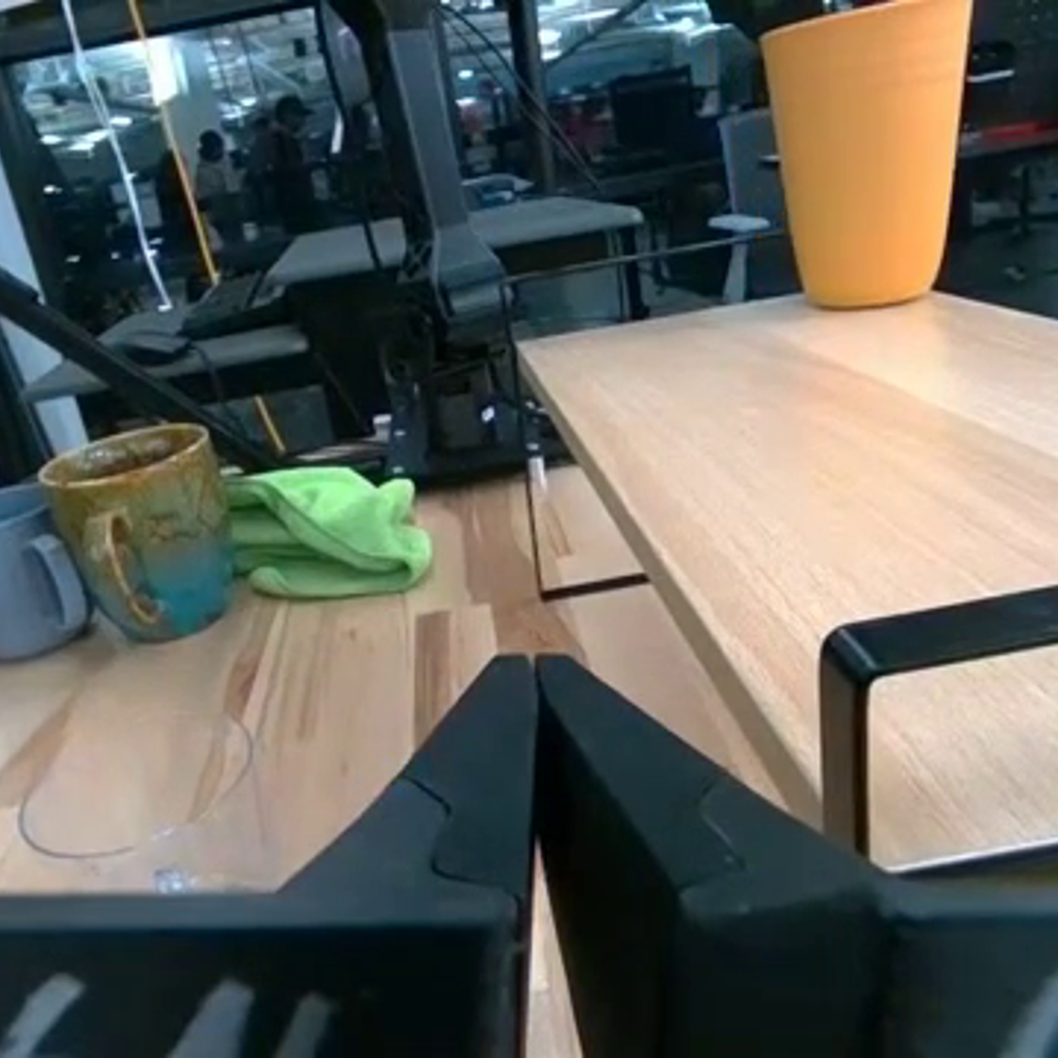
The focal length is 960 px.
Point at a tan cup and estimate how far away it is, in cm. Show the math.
Location: (865, 69)
Opposite edges: (780, 154), (956, 154)
Apparent size = 956 - 780 = 176 px
Real size ≈ 7.5 cm
Depth = focal length * real size / apparent size = 960 * 7.5 / 176 = 40.9 cm
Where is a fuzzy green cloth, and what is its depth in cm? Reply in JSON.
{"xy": [330, 545], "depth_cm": 62.5}
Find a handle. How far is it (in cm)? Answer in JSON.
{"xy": [51, 553], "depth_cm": 56.8}
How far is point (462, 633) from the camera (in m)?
0.545
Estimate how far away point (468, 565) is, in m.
0.633
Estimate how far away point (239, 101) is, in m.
3.786
